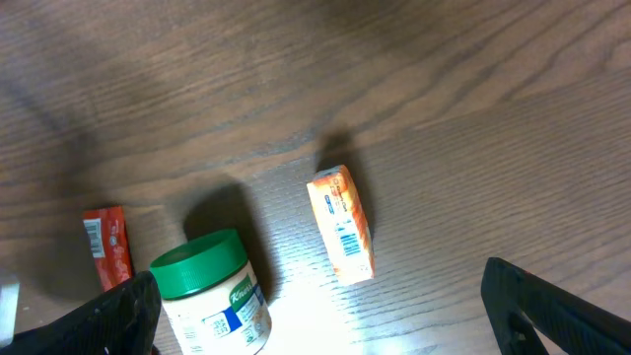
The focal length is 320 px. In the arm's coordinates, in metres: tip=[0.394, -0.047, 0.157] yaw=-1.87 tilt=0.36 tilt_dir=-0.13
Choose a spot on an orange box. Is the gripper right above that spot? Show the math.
Orange box: at (342, 223)
Going straight down, the gripper lands at: (323, 216)
Gap right in the image ≈ 0.013 m
Gap up in the image ≈ -0.004 m
Image right, in the arm's axes = (cos(yaw), sin(yaw)) = (cos(-1.87), sin(-1.87)) = (-0.295, -0.956)
Image up, in the arm's axes = (-sin(yaw), cos(yaw)) = (0.956, -0.295)
Move = gap right × image right + gap up × image up = 0.013 × (-0.295, -0.956) + (-0.004) × (0.956, -0.295) = (-0.008, -0.011) m
New position = tip + move = (0.394, -0.047) + (-0.008, -0.011) = (0.386, -0.058) m
Length of the move = √((-0.008)² + (-0.011)²) = 0.014 m
Lined up (within 0.02 m)? 0.014 < 0.02, so yes
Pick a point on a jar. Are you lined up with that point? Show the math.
Jar: at (213, 301)
Going straight down, the gripper lands at: (323, 216)
Gap right in the image ≈ -0.071 m
Gap up in the image ≈ -0.056 m
Image right, in the arm's axes = (cos(yaw), sin(yaw)) = (cos(-1.87), sin(-1.87)) = (-0.295, -0.956)
Image up, in the arm's axes = (-sin(yaw), cos(yaw)) = (0.956, -0.295)
Move = gap right × image right + gap up × image up = -0.071 × (-0.295, -0.956) + (-0.056) × (0.956, -0.295) = (-0.033, 0.084) m
New position = tip + move = (0.394, -0.047) + (-0.033, 0.084) = (0.361, 0.037) m
Length of the move = √((-0.033)² + 0.084²) = 0.090 m
Lined up (within 0.02 m)? 0.090 ≥ 0.02, so no
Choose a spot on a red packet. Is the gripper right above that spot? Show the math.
Red packet: at (104, 221)
Going straight down, the gripper lands at: (323, 216)
Gap right in the image ≈ -0.185 m
Gap up in the image ≈ -0.017 m
Image right, in the arm's axes = (cos(yaw), sin(yaw)) = (cos(-1.87), sin(-1.87)) = (-0.295, -0.956)
Image up, in the arm's axes = (-sin(yaw), cos(yaw)) = (0.956, -0.295)
Move = gap right × image right + gap up × image up = -0.185 × (-0.295, -0.956) + (-0.017) × (0.956, -0.295) = (0.038, 0.182) m
New position = tip + move = (0.394, -0.047) + (0.038, 0.182) = (0.432, 0.135) m
Length of the move = √(0.038² + 0.182²) = 0.186 m
Lined up (within 0.02 m)? 0.186 ≥ 0.02, so no
